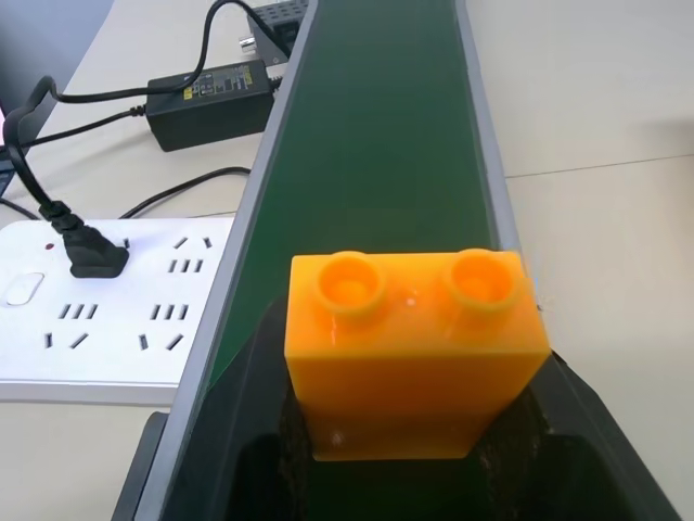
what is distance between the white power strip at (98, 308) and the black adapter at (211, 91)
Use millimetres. 179 millimetres
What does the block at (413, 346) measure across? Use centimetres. 3.7 centimetres
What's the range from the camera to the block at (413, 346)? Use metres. 0.059 metres
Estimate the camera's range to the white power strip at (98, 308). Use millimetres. 197 millimetres
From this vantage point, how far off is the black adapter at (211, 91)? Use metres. 0.303 metres
